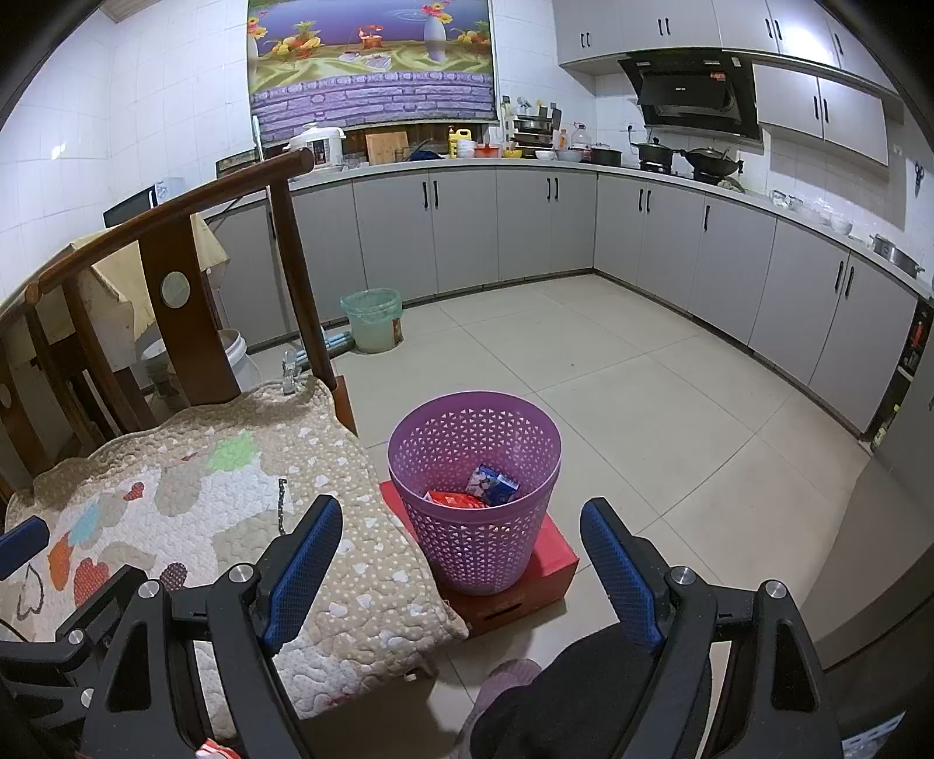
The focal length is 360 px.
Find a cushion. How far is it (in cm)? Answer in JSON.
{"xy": [233, 501], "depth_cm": 34.4}
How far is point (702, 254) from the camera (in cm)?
143.4
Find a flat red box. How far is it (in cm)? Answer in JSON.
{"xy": [549, 570], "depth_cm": 53.7}
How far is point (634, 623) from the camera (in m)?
0.07
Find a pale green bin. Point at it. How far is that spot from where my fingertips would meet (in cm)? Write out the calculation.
Where the fingertips would meet: at (464, 500), depth ~ 12.9 cm
Pale green bin: at (372, 320), depth ~ 139.8 cm
Ahead = object depth - fingertip depth = 139.8 - 12.9 = 126.9 cm
Right of the fingertips ~ -36.1 cm
Down from the fingertips ~ -36.6 cm
Straight-line distance = sqrt(ahead**2 + right**2 + down**2) = sqrt(126.9**2 + (-36.1)**2 + (-36.6)**2) = 136.9 cm
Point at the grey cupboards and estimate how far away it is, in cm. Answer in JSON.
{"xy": [525, 228], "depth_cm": 188.6}
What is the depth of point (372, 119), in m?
1.61
